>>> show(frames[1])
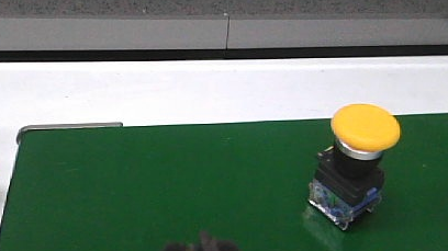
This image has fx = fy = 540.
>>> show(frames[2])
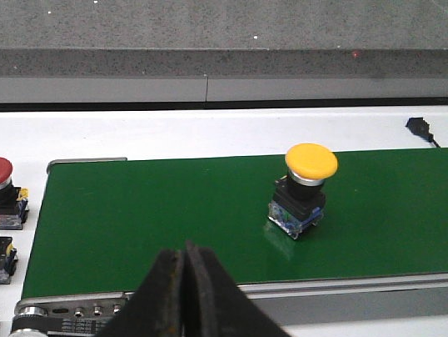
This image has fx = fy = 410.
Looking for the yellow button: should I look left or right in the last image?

right

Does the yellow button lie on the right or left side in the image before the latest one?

right

